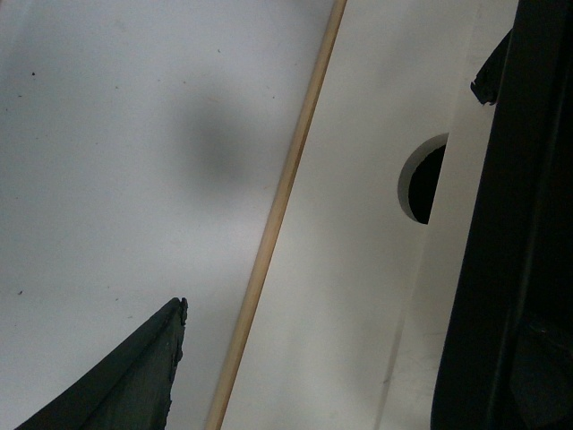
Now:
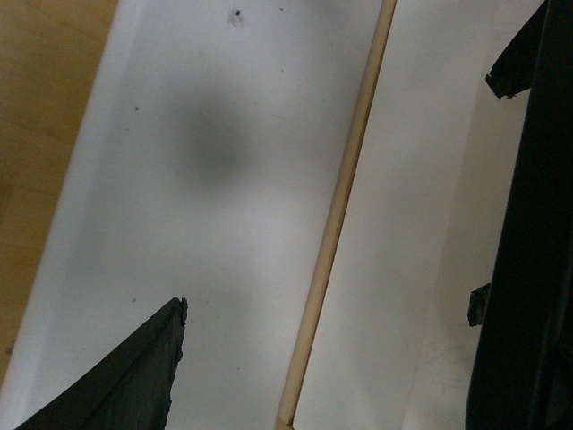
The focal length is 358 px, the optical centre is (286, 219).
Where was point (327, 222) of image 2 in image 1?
[265, 219]
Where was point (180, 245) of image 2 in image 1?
[83, 233]
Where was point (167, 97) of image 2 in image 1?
[73, 65]
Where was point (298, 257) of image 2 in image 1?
[230, 255]
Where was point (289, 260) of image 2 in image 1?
[219, 257]
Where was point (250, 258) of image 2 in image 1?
[171, 253]
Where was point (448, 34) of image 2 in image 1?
[391, 16]
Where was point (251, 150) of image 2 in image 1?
[176, 133]
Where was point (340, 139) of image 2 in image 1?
[283, 130]
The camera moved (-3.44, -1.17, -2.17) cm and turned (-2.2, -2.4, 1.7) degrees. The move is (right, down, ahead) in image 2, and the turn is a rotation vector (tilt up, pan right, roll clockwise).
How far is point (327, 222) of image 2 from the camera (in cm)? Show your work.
Same point in image 1: (265, 219)
Lens distortion: small
With the camera's turn undone = (265, 219) rotated by (2.2, 2.4, -1.7) degrees = (280, 206)
Disparity in x = 280 - 327 = -47 px
Pixels from centre = 280 - 286 = -6 px
Depth = (focal length * move right - pixels from centre * move ahead) / disparity = (358 * (-3.44) - (-6) * (-2.17)) / (-47) = (-1231.52 - 13.02) / (-47) = -1244.54 / (-47) = 26.5 cm
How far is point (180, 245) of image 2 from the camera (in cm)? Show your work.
Same point in image 1: (83, 233)
Lens distortion: small
With the camera's turn undone = (83, 233) rotated by (2.2, 2.4, -1.7) degrees = (103, 225)
Disparity in x = 103 - 180 = -77 px
Pixels from centre = 103 - 286 = -183 px
Depth = (focal length * move right - pixels from centre * move ahead) / disparity = (358 * (-3.44) - (-183) * (-2.17)) / (-77) = (-1231.52 - 397.11) / (-77) = -1628.63 / (-77) = 21.2 cm
